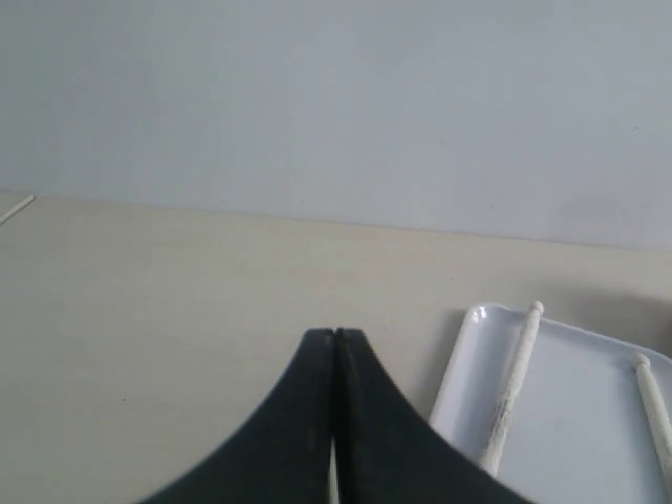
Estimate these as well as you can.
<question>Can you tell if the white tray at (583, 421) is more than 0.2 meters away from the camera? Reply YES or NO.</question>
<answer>YES</answer>
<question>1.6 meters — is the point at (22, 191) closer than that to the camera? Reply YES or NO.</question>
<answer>YES</answer>
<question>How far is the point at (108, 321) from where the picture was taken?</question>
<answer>0.474 meters</answer>
